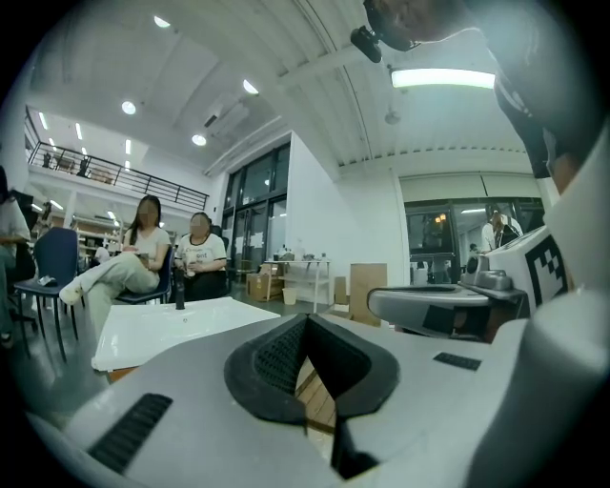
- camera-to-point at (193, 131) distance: 3.51 meters
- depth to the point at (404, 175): 2.21 meters
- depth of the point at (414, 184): 2.15 meters
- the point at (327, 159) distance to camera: 2.21 meters
